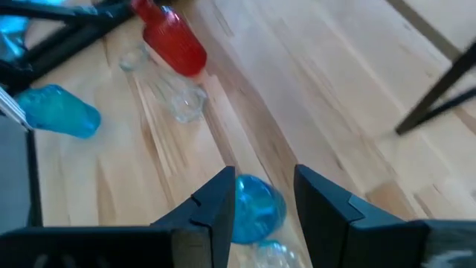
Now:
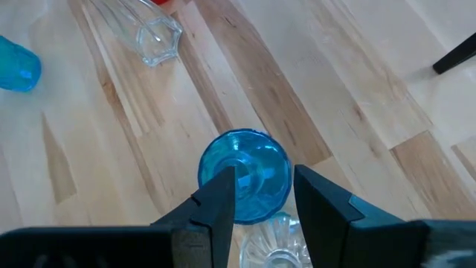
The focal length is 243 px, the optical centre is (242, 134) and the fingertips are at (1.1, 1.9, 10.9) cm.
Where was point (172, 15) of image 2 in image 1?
[199, 85]
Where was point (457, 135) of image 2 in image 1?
[417, 184]
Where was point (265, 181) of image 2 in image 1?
[259, 214]
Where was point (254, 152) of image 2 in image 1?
[252, 193]
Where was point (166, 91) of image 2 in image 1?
[191, 142]
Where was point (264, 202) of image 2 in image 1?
[259, 227]
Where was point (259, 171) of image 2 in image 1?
[252, 204]
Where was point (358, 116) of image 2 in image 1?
[339, 166]
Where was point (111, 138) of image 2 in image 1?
[147, 176]
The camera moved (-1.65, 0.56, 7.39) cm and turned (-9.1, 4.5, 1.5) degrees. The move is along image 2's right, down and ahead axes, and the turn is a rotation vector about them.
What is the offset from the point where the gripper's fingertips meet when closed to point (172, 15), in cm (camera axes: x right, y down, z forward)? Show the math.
Same point in image 1: (199, 85)
Lens distortion: small
Without the rotation = (199, 85) rotated by (9.1, -4.5, -1.5) degrees = (175, 43)
Parallax in y = 43 − 15 = 28 px
Pixels from centre = 43 − 134 = -91 px
Depth = (focal length × move down − pixels from centre × move ahead) / parallax = (243 × 0.56 − (-91) × 7.39) / 28 = (136.08 − (-672.49)) / 28 = 808.57 / 28 = 28.9 cm
Right of the camera ≈ -8.4 cm
Down from the camera ≈ -14.3 cm
From the fingertips = (right, down, depth) − fingertips = (-8.4, -14.3, 28.9) − (1.1, 1.9, 10.9) = (-9.5, -16.2, 18.0) cm
If I closed now, would that point be between the fingertips? no
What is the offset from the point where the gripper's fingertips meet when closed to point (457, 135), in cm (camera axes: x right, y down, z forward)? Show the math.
Same point in image 1: (417, 184)
Lens distortion: small
Without the rotation = (417, 184) rotated by (9.1, -4.5, -1.5) degrees = (387, 139)
Parallax in x = 387 − 457 = -70 px
Pixels from centre = 387 − 242 = 145 px
Depth = (focal length × move right − pixels from centre × move ahead) / parallax = (243 × (-1.65) − 145 × 7.39) / (-70) = (-400.95 − 1071.55) / (-70) = -1472.5 / (-70) = 21.0 cm
Right of the camera ≈ 18.9 cm
Down from the camera ≈ 0.1 cm
From the fingertips = (right, down, depth) − fingertips = (18.9, 0.1, 21.0) − (1.1, 1.9, 10.9) = (17.8, -1.8, 10.1) cm
If I closed now, would that point be between the fingertips? no
